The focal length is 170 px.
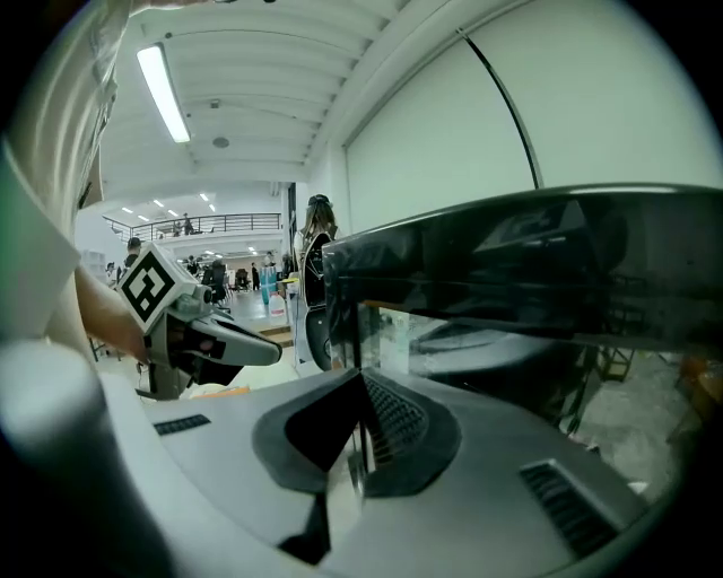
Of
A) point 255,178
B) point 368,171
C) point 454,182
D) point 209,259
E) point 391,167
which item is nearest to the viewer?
point 454,182

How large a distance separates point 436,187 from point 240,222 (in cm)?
688.3

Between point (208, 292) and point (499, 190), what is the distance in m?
1.057

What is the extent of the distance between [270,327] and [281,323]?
25.4 centimetres

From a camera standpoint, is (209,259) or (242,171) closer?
(242,171)

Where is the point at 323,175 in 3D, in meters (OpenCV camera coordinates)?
(-0.496, -1.421, 1.986)

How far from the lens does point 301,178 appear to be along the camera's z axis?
265.3 centimetres

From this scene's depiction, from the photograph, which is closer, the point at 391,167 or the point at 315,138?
the point at 391,167

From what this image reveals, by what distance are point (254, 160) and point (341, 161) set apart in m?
1.622

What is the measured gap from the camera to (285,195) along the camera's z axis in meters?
5.628

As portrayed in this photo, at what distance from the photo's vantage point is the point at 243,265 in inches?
219.83

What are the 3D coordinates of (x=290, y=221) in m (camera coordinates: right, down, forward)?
(-2.575, -2.265, 5.753)

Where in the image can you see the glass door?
(508, 329)

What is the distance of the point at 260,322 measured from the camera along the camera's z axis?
2333 mm

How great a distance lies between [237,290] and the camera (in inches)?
206.48

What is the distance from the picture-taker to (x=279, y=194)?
18.925 feet

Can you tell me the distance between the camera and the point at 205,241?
4.916m

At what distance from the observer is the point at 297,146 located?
2063 millimetres
